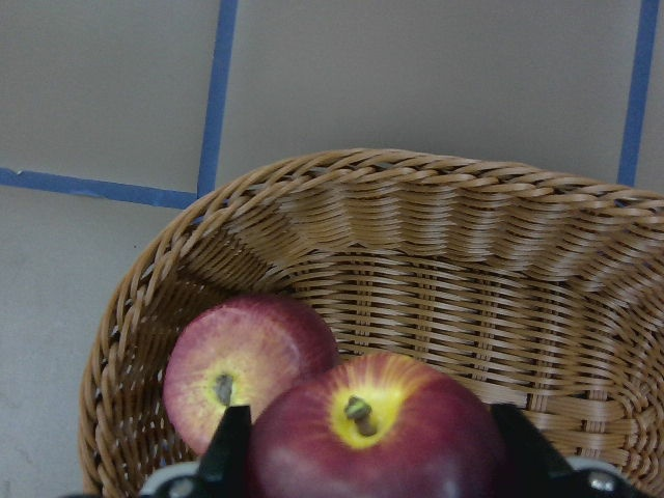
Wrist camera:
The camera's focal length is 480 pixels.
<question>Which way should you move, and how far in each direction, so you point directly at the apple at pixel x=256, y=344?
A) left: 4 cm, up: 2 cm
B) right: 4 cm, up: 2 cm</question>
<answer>A</answer>
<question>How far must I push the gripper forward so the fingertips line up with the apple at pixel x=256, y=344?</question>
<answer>4 cm</answer>
